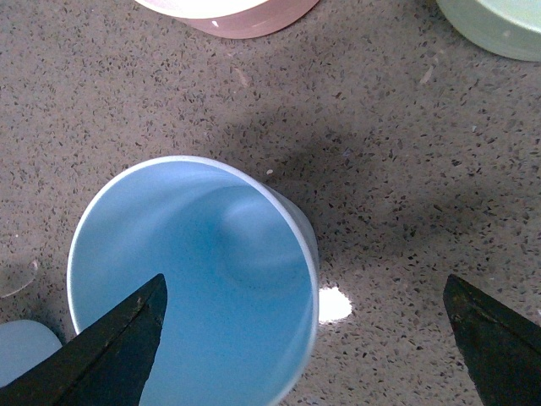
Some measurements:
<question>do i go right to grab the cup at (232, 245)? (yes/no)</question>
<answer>No</answer>
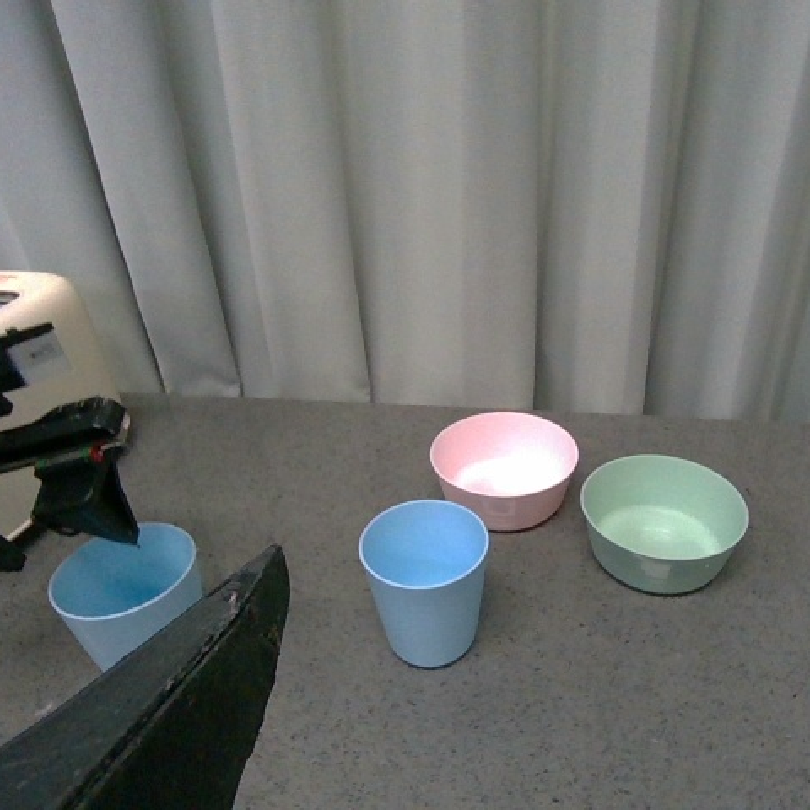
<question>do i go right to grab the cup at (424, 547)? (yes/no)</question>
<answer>No</answer>
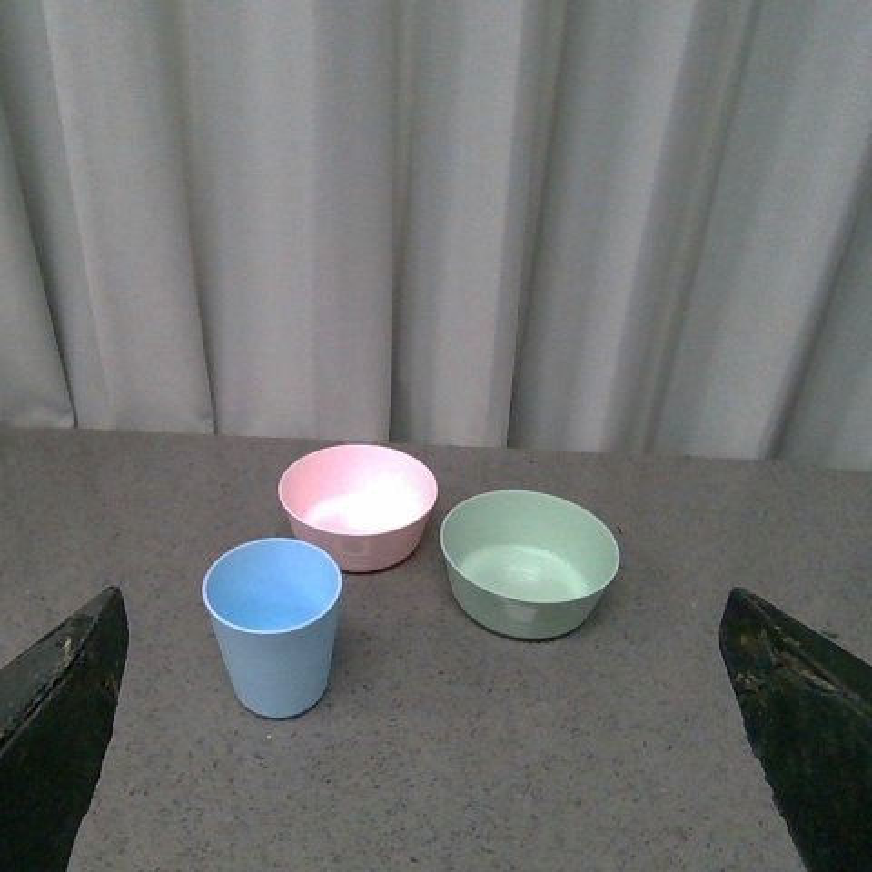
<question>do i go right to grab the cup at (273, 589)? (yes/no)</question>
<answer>No</answer>
